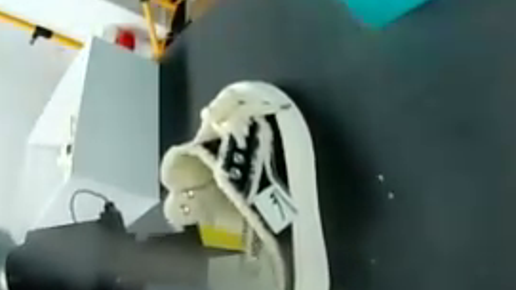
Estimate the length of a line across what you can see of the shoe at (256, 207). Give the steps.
Physical size ≈ 13.1 cm
Edge pixels: (167, 219), (316, 200)
Size in the image = √((316 - 167)² + (219 - 200)²) = 150 px
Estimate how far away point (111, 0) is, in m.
2.089
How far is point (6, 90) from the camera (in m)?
1.727
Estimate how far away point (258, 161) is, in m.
0.334
